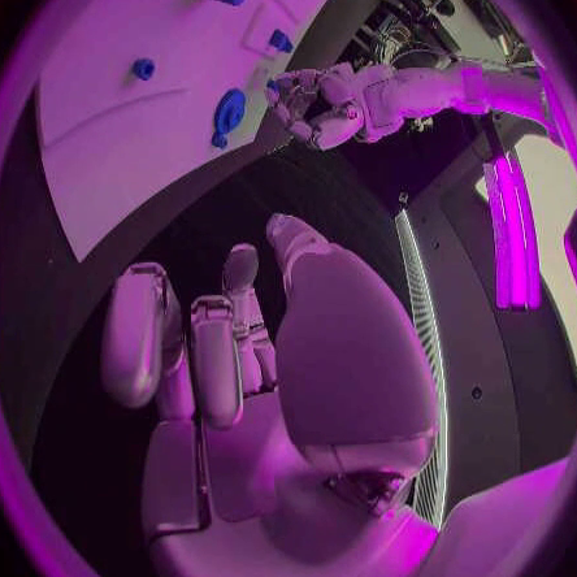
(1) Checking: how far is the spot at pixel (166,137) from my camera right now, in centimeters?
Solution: It's roughly 14.2cm from the lens.
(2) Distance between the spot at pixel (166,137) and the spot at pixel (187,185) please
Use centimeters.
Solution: That's roughly 11.7cm.
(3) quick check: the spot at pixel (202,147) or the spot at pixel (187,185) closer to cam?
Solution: The spot at pixel (202,147) is closer.
